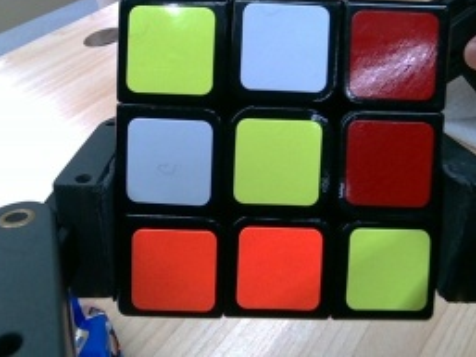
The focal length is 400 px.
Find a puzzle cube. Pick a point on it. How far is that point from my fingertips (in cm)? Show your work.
Where the fingertips would meet: pixel (255, 142), depth ≈ 11.2 cm
Puzzle cube: pixel (278, 156), depth ≈ 7.5 cm
Forward = object depth - fingertip depth = 7.5 - 11.2 = -3.7 cm
Right of the fingertips ≈ 0.1 cm
Down from the fingertips ≈ 0.2 cm
Distance = sqrt(forward^2 + right^2 + down^2) = sqrt((-3.7)^2 + 0.1^2 + 0.2^2) = 3.7 cm
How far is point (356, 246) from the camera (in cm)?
7.5
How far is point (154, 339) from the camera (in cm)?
17.7
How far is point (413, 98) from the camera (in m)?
0.073
